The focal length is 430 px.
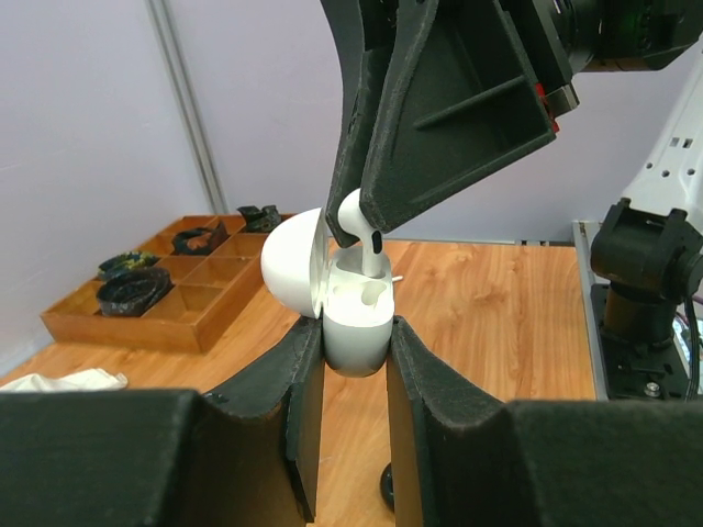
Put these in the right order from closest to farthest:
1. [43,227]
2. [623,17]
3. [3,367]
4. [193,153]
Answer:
1. [623,17]
2. [3,367]
3. [43,227]
4. [193,153]

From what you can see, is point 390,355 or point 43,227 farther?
point 43,227

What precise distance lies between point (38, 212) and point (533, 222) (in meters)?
0.792

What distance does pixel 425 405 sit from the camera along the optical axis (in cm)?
7.1

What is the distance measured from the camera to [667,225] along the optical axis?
372mm

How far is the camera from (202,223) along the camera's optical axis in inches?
33.85

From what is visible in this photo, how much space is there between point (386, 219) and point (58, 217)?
27.72 inches

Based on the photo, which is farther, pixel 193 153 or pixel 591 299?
pixel 193 153

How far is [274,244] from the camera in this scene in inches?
4.68

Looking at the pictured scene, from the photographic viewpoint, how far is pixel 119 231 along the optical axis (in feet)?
2.452

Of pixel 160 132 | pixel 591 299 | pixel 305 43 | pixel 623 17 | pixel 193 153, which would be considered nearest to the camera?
pixel 623 17

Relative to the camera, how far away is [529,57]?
0.517ft

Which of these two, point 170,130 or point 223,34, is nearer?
point 223,34

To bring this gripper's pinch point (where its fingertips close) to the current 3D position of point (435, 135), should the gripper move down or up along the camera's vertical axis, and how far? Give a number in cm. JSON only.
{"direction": "up", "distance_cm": 6.0}

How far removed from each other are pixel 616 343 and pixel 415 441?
1.553ft

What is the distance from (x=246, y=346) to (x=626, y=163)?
637 millimetres

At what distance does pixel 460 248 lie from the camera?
70.6cm

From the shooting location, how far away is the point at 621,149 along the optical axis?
0.662 meters

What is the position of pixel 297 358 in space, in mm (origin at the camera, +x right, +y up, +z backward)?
(-14, -21, -99)

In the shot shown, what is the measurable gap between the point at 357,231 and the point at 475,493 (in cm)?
8.8

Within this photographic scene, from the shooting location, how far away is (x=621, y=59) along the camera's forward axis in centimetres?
24.5

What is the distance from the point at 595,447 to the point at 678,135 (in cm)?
46.1

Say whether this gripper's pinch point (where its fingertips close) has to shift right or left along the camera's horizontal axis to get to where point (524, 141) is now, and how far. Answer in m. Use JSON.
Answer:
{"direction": "right", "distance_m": 0.059}

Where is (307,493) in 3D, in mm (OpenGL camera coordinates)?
(-12, -52, -98)

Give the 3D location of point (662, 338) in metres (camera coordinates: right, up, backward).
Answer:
(0.311, -0.073, -0.433)

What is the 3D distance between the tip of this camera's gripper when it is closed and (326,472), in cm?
28.1

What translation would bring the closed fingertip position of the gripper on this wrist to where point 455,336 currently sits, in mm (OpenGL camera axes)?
(117, -64, -365)
